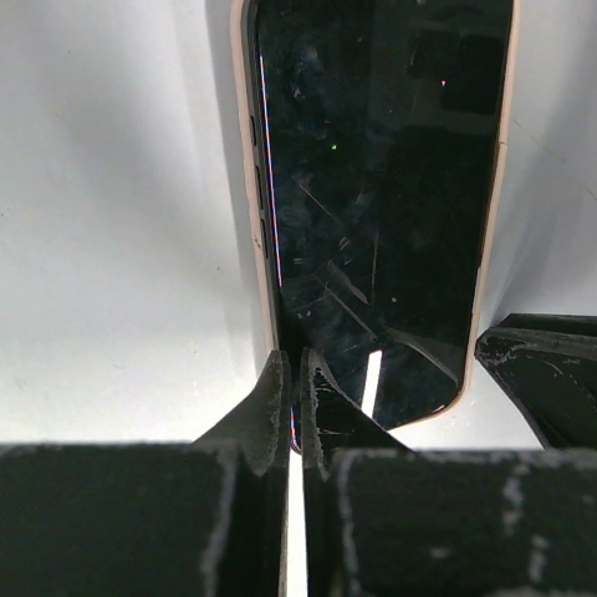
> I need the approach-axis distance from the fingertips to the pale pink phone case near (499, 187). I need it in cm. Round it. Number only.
4
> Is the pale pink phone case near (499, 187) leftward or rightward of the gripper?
right
